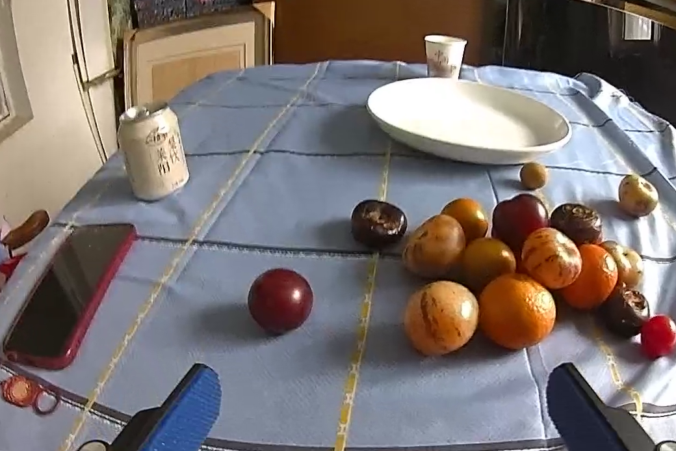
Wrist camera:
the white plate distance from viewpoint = 51.0cm.
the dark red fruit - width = 4.1cm.
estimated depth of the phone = 24.7cm.
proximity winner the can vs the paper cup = The can.
